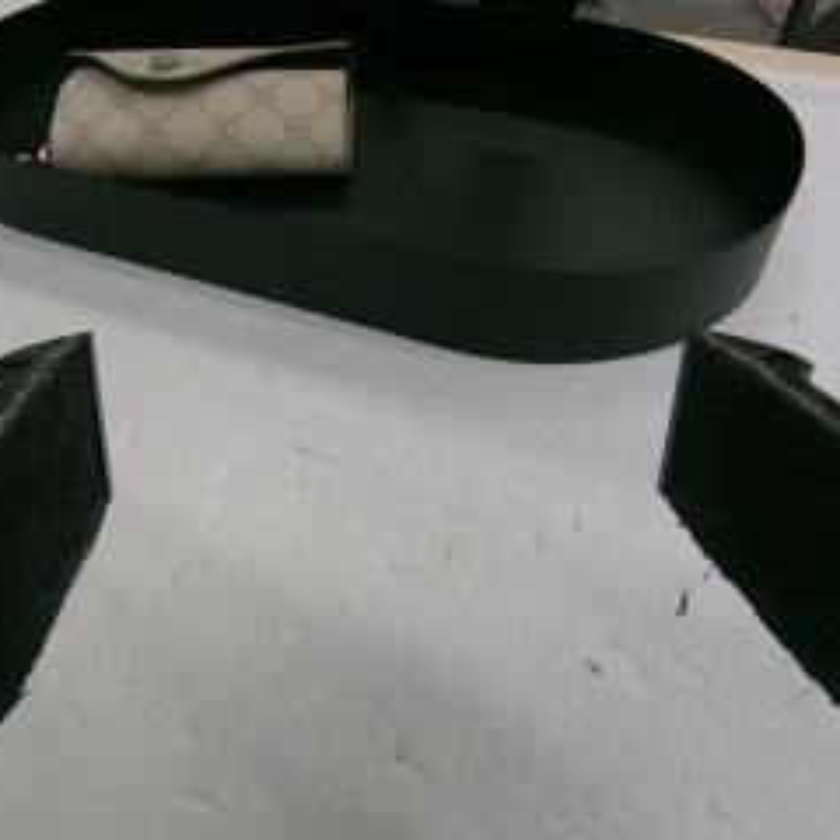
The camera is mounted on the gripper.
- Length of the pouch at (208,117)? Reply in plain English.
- Roughly 9.9 centimeters at its longest.
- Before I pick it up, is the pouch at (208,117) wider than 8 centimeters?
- nope
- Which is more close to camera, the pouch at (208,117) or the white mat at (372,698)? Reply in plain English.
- The white mat, it seems.
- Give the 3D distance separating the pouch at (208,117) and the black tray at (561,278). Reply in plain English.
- Close to 13.2 centimeters.
